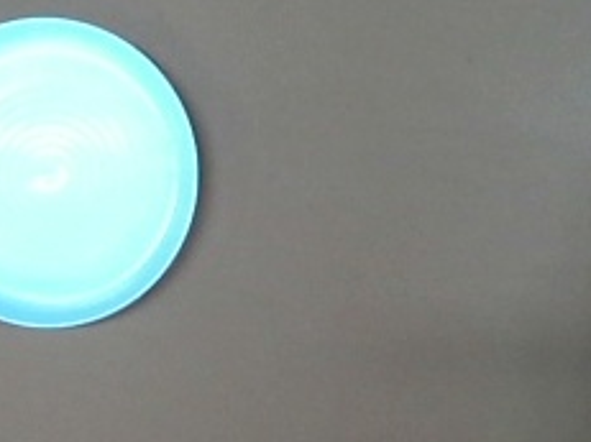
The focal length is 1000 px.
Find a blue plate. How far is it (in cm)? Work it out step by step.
Pixel: (47, 154)
Opposite edges: (47, 19), (47, 325)
Size in pixels = 325 - 19 = 306 px
True size ≈ 18.4 cm
Distance from the camera = focal length * true size / size in pixels = 1000 * 18.4 / 306 = 60.1 cm
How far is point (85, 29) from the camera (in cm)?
58.7
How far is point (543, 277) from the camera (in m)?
0.613
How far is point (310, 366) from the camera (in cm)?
62.8
